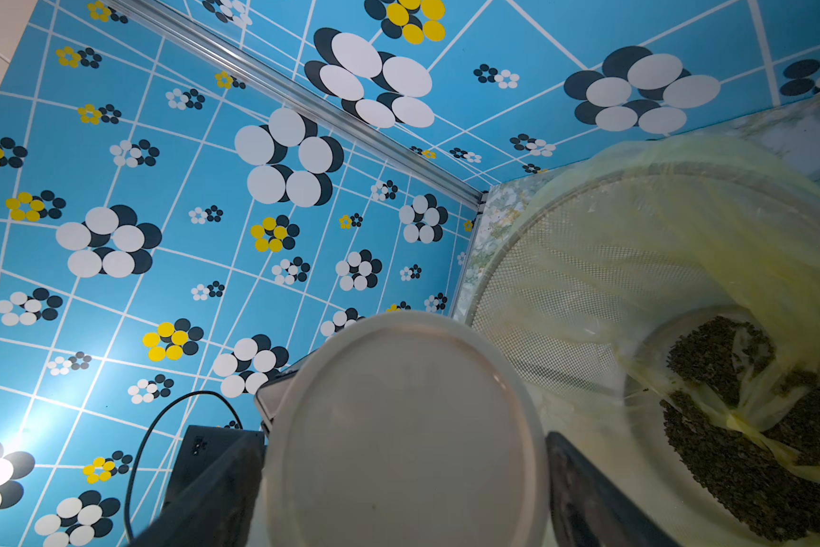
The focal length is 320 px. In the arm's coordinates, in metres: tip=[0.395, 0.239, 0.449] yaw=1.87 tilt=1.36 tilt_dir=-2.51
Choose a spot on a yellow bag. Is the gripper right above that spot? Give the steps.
Yellow bag: pixel (656, 229)
Spot straight below the gripper: (391, 452)
Offset right in the picture ≈ 0.061 m
Offset up in the picture ≈ 0.165 m
Picture right, in the arm's axes = (cos(yaw), sin(yaw)) = (cos(1.87), sin(1.87)) = (-0.295, 0.956)
Picture up, in the arm's axes = (-sin(yaw), cos(yaw)) = (-0.956, -0.295)
Move = offset right × picture right + offset up × picture up = 0.061 × (-0.295, 0.956) + 0.165 × (-0.956, -0.295) = (-0.176, 0.010) m
Target = tip + move = (0.395, 0.239) + (-0.176, 0.010) = (0.219, 0.249) m
Distance to move = √((-0.176)² + 0.010²) = 0.176 m
Lined up (within 0.02 m)? 0.176 ≥ 0.02, so no
